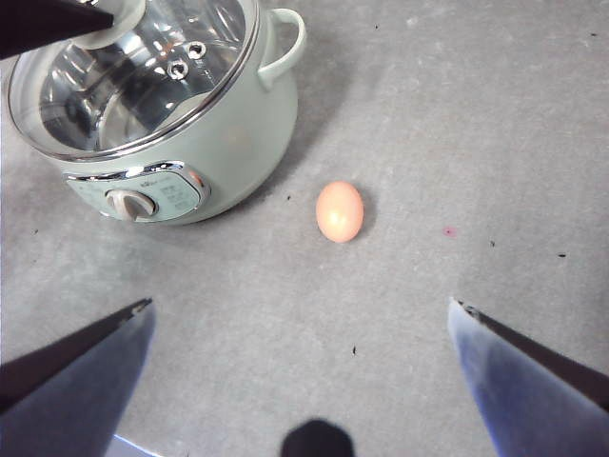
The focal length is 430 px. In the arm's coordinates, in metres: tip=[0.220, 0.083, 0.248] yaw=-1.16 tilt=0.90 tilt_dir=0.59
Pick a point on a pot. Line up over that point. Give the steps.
Pot: pixel (243, 123)
Where the gripper would land: (374, 404)
Error right in the picture ~ -0.086 m
Error up in the picture ~ 0.203 m
Picture right, in the arm's axes = (cos(yaw), sin(yaw)) = (cos(-1.16), sin(-1.16)) = (0.399, -0.917)
Picture up, in the arm's axes = (-sin(yaw), cos(yaw)) = (0.917, 0.399)
Move = error right * picture right + error up * picture up = -0.086 * (0.399, -0.917) + 0.203 * (0.917, 0.399) = (0.152, 0.160) m
Target = tip + move = (0.220, 0.083) + (0.152, 0.160) = (0.372, 0.243) m
Length of the move = sqrt(0.152**2 + 0.160**2) = 0.221 m
Lined up before moving (within 0.02 m)? 0.221 >= 0.02, so no
